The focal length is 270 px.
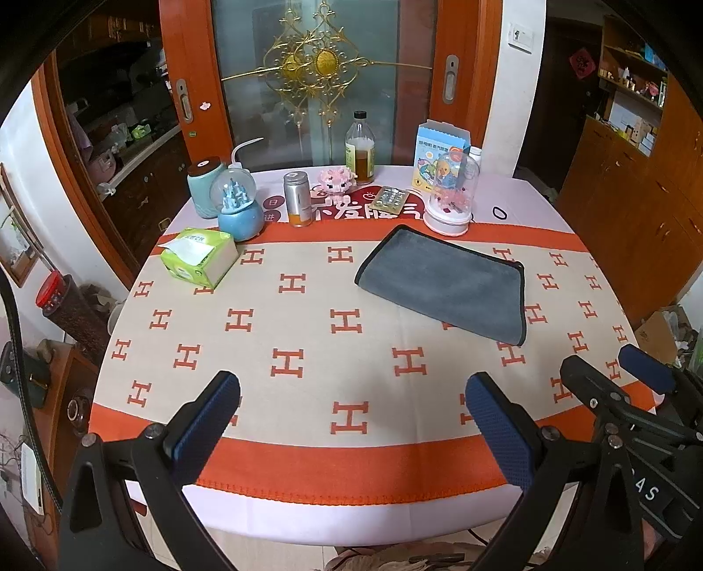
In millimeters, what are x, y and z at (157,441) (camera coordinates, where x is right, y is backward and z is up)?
(-61, -61, -46)

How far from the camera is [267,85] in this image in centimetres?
56.6

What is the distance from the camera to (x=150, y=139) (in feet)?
3.832

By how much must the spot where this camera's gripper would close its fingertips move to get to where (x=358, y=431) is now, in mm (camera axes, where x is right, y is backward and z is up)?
(12, -179, -133)

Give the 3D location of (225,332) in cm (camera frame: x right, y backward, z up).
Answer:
(-19.9, -39.8, -5.5)

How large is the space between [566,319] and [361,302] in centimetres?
40.5

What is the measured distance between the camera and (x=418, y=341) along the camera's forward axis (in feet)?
1.270

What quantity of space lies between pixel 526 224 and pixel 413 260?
384 millimetres

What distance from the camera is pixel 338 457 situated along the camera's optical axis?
0.947ft

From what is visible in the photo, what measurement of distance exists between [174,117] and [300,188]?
1.970 m

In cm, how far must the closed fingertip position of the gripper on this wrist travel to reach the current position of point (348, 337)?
26.4

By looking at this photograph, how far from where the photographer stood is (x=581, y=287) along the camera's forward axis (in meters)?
0.449

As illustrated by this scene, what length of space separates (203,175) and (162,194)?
4.230 ft

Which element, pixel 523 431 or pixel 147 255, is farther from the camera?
pixel 147 255

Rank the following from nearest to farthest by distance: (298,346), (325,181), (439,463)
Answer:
(439,463) < (298,346) < (325,181)

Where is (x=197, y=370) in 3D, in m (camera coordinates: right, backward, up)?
(-0.232, -0.355, -0.112)

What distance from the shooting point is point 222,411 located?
0.094 m

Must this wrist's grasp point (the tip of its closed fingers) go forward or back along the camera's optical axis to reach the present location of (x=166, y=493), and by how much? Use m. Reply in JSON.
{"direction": "back", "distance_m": 0.087}

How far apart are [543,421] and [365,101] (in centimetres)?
85.9

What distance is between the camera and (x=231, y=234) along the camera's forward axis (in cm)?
50.3

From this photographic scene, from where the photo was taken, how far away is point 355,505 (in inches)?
9.85

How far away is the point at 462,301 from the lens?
41.5cm

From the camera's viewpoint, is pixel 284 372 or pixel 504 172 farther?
pixel 504 172

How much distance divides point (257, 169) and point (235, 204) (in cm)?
40.7

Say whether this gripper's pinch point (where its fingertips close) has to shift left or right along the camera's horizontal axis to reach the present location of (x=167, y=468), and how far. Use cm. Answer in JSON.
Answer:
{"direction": "left", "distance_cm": 5.4}

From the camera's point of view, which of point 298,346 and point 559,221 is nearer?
point 298,346

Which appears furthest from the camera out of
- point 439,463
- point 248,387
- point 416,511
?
point 248,387
